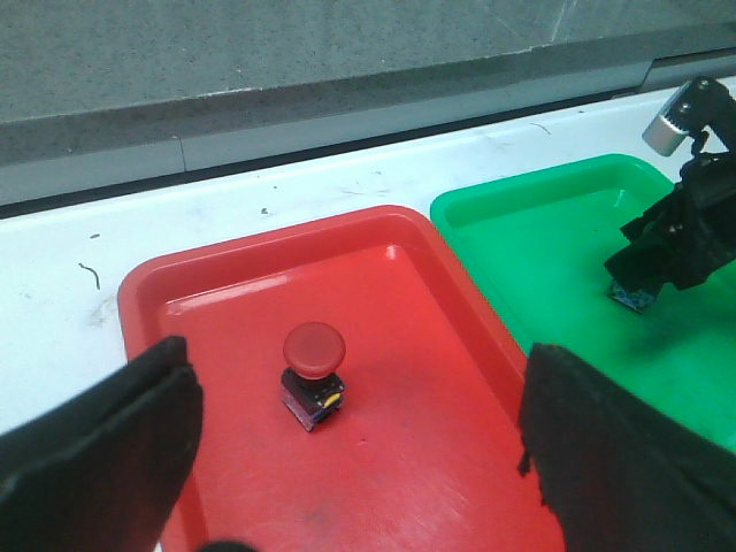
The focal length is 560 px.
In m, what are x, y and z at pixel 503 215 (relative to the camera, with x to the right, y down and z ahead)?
(0.133, -0.035, 0.561)

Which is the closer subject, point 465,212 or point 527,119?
point 465,212

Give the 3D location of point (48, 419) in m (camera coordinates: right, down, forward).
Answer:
(-0.043, 0.022, 0.076)

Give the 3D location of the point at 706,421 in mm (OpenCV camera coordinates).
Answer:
(250, 126, 420)

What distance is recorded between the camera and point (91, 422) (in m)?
0.075

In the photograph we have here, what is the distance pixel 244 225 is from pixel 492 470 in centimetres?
29.6

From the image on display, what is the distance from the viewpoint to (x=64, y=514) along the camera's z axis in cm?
6.9

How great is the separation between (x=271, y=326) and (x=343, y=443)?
0.364 feet

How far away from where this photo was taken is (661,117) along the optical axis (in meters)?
0.377

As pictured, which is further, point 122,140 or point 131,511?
point 122,140

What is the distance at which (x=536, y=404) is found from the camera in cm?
10.3

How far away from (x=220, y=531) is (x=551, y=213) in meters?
0.412

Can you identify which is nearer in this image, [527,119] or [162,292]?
[162,292]

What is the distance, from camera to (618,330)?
1.553 ft

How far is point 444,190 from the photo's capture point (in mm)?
579

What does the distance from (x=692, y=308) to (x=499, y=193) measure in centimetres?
19.5

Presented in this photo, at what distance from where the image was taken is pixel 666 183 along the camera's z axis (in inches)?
22.92

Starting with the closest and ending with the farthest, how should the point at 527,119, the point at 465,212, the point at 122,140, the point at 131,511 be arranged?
the point at 131,511 → the point at 122,140 → the point at 465,212 → the point at 527,119

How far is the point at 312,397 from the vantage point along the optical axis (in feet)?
1.200

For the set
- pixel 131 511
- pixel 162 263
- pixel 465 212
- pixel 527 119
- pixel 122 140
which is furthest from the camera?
pixel 527 119

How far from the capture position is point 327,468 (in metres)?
0.373

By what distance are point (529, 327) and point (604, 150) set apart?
28.5cm

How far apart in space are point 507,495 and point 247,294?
0.245 m
